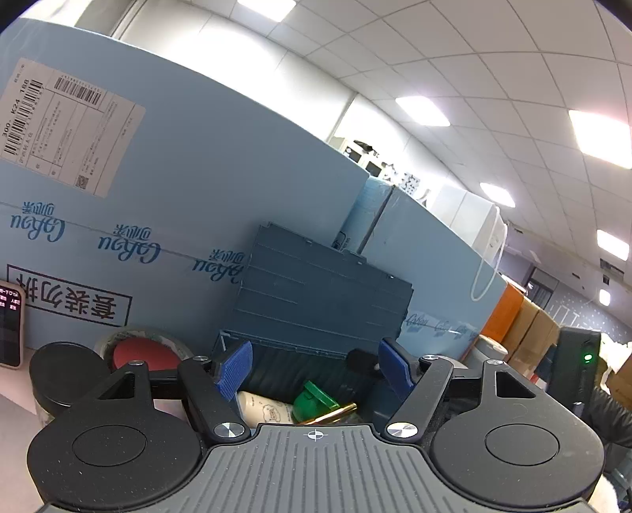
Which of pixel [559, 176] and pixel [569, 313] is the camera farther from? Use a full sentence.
Of pixel [559, 176] and pixel [569, 313], the one with the larger depth is pixel [569, 313].
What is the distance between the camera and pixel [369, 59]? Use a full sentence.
Pixel [369, 59] lies at roughly 2.60 metres from the camera.
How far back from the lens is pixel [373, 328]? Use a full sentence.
The distance between the camera and pixel [373, 328] comes out to 0.32 metres.
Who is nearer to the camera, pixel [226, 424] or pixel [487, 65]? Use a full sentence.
Between pixel [226, 424] and pixel [487, 65], the one more in the foreground is pixel [226, 424].
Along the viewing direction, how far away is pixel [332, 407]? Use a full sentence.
Relative to the camera, pixel [332, 407] sits at a depth of 0.26 metres.
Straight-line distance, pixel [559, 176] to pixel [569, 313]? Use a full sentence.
The distance of pixel [559, 176] from pixel [569, 313] is about 4.11 metres.
